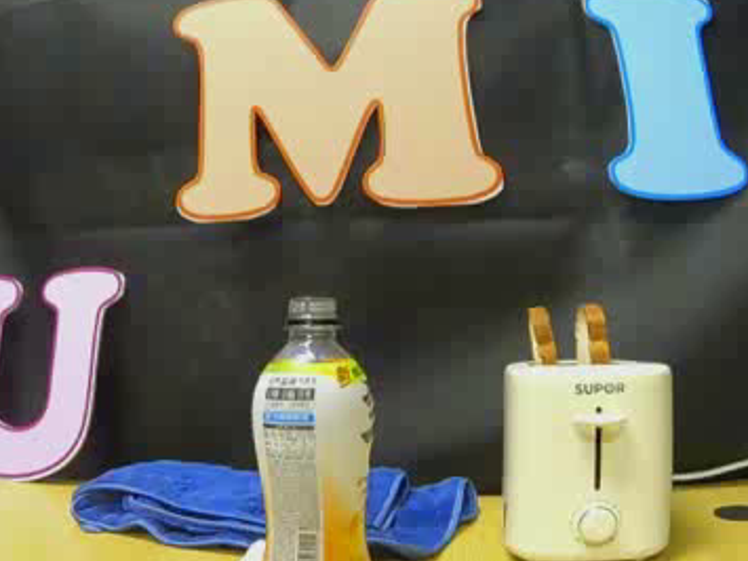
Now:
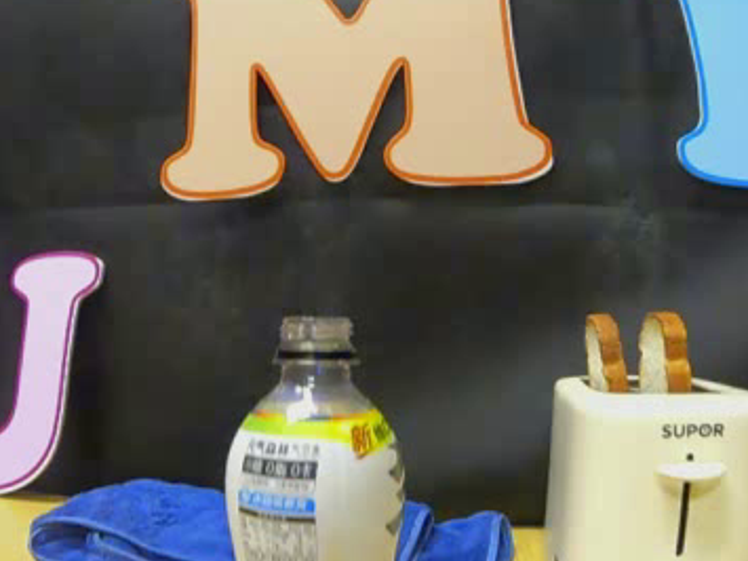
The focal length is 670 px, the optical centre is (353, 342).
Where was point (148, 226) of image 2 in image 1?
[163, 245]
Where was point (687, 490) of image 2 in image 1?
[599, 435]
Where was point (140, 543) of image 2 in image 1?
[168, 501]
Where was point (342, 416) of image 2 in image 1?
[331, 360]
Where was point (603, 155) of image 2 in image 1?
[548, 176]
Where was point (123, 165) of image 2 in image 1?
[140, 192]
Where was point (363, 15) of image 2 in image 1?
[344, 63]
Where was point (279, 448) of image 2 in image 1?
[288, 381]
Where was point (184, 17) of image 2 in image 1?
[192, 65]
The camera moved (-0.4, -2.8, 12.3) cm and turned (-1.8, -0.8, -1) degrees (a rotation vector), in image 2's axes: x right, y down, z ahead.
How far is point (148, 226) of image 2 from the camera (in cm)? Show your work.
Same point in image 1: (163, 245)
Lens distortion: too large to triangulate
Estimated depth ~ 66.5 cm
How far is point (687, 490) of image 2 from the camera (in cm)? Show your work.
Same point in image 1: (599, 435)
Lens distortion: too large to triangulate
Estimated depth ~ 33.4 cm
